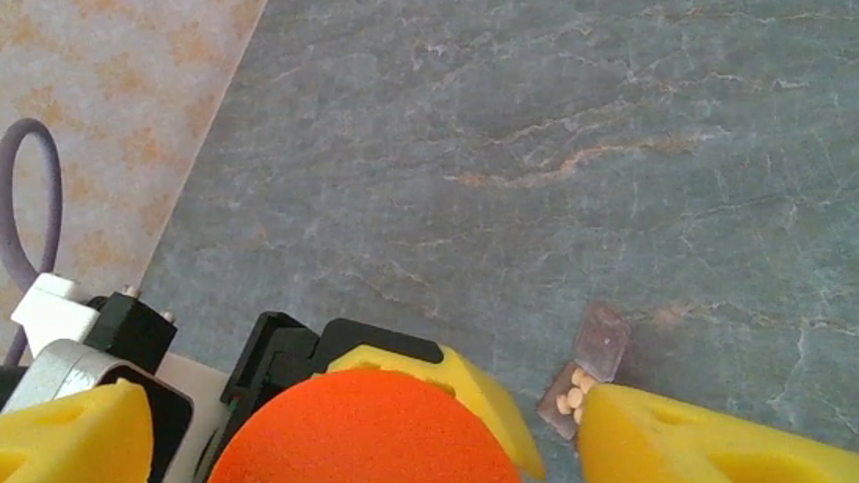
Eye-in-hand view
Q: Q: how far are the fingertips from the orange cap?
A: 7 mm
